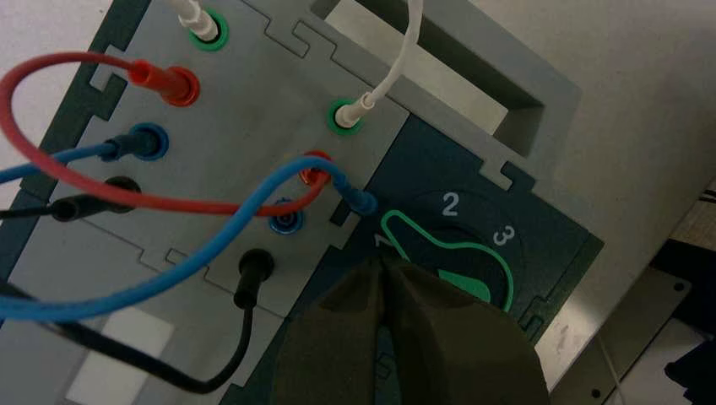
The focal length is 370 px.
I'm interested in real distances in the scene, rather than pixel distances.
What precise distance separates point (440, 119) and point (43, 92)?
216mm

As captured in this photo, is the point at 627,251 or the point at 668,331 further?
the point at 668,331

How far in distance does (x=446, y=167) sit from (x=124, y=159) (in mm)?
123

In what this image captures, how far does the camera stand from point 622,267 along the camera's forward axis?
0.269 meters

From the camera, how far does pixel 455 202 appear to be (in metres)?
0.152

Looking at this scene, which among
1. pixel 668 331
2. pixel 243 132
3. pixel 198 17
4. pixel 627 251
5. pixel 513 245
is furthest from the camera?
pixel 668 331

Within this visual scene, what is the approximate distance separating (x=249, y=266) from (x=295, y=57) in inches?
3.11

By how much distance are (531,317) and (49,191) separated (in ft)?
0.670

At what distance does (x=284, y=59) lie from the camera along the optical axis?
0.438ft

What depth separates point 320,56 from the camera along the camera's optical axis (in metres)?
0.135

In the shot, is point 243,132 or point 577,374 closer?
point 243,132

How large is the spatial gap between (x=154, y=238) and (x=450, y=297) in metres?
0.113

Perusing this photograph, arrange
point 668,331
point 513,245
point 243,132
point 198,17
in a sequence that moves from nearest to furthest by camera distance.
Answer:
point 198,17, point 243,132, point 513,245, point 668,331

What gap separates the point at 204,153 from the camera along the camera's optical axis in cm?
13.6

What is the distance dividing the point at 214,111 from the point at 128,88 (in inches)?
1.20

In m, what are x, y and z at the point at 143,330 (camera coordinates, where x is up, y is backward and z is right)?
(-0.052, -0.148, -0.087)

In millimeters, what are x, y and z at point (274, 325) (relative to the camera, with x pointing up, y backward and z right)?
(-51, -153, -34)

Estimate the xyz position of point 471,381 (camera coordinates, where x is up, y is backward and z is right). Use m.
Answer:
(-0.034, -0.069, 0.022)

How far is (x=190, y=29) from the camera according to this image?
4.66 inches

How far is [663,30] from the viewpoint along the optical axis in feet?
0.778

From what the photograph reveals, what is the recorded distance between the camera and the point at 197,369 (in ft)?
0.503

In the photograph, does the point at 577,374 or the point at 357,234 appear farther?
the point at 577,374

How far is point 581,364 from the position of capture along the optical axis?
0.408m
